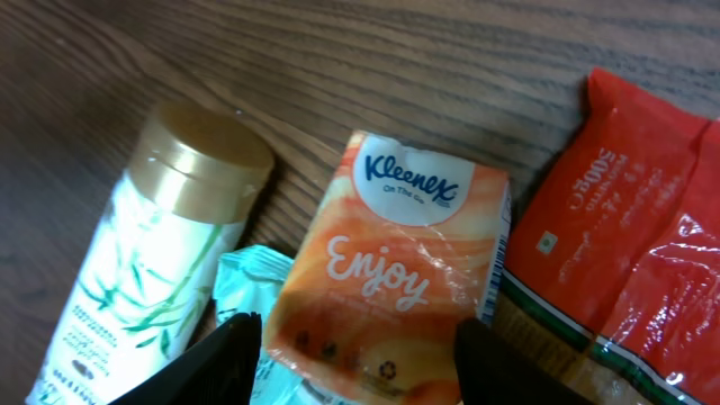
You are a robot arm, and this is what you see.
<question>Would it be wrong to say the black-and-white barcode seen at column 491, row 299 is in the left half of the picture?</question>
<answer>yes</answer>
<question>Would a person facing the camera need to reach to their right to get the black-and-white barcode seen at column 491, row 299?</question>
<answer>no</answer>
